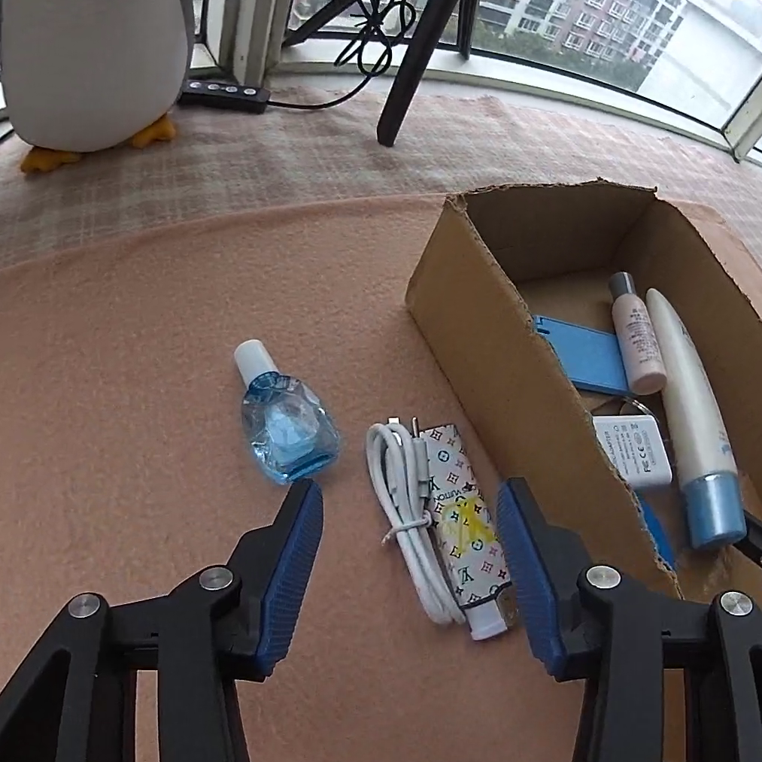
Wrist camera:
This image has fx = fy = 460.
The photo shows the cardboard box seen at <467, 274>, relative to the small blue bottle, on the right.
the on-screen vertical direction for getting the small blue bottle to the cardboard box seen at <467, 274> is up
